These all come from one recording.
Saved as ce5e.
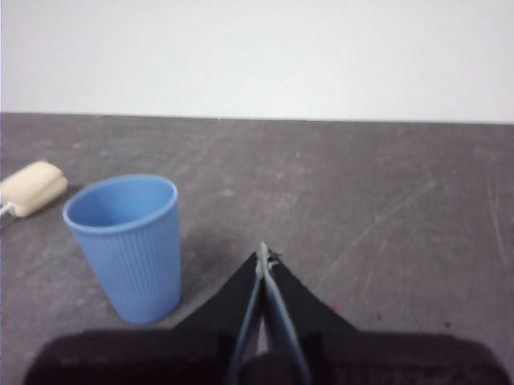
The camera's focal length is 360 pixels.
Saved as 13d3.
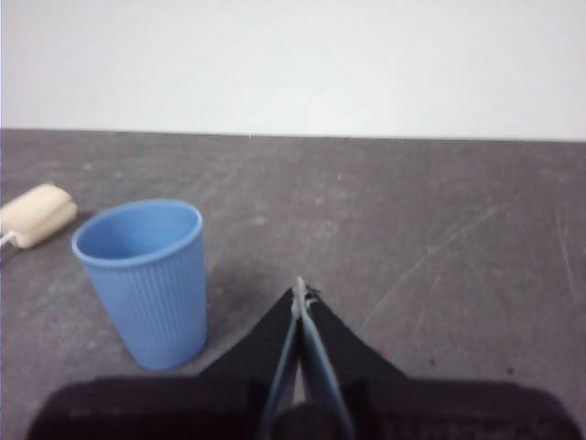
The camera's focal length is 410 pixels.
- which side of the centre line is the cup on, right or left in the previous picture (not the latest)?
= left
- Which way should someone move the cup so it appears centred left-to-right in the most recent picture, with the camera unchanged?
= right
